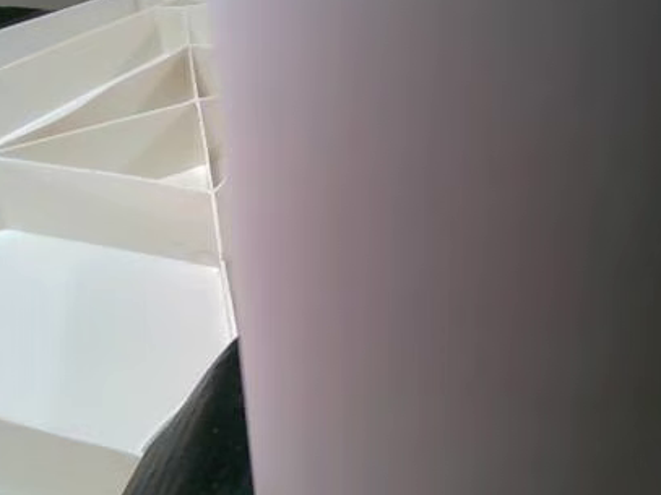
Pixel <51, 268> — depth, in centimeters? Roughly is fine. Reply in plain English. The distance between the lens and pixel <51, 268> is 26 cm.
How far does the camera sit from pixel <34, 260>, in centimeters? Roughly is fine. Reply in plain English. The camera sees pixel <34, 260> at a depth of 26 cm.
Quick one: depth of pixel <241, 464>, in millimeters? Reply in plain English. The distance between the lens and pixel <241, 464> is 68 mm.
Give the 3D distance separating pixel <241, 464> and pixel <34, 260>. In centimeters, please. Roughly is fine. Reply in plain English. The Euclidean distance from pixel <241, 464> to pixel <34, 260> measures 22 cm.
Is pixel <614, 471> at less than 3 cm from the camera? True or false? False.
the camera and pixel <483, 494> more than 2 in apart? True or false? True.
